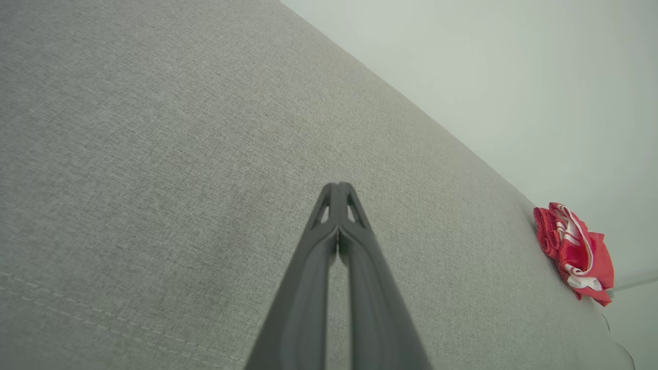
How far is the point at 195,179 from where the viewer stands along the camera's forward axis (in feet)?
0.54

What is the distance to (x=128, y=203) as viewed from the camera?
0.463ft

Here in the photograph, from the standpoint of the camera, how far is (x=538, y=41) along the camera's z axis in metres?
0.51

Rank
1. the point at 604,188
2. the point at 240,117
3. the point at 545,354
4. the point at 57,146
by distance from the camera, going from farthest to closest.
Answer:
the point at 604,188 → the point at 545,354 → the point at 240,117 → the point at 57,146

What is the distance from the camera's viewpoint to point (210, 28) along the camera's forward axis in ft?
0.81

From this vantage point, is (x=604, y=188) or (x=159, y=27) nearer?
(x=159, y=27)

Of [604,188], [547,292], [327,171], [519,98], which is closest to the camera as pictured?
[327,171]

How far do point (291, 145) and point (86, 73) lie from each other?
0.490 ft

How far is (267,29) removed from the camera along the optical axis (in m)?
0.31

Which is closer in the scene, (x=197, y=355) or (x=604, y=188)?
(x=197, y=355)

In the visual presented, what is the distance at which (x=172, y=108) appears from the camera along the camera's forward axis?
0.18 meters

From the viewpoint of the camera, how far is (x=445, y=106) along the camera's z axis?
2.080 feet

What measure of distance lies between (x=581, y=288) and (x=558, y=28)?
0.51m

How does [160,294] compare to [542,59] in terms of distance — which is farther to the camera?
[542,59]

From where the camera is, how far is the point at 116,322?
0.12m

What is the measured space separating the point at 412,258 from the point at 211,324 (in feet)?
0.57

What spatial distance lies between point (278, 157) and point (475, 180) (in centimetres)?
34.7

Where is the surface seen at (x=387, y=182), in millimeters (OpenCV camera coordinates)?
(63, 5, 267)

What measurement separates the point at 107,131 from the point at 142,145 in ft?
0.07

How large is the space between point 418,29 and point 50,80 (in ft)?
1.96

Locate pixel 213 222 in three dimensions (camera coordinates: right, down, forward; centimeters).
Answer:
(-7.4, 2.9, 16.1)

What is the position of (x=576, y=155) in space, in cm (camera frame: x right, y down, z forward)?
(68.0, -6.0, 65.8)

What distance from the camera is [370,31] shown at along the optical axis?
55.0cm
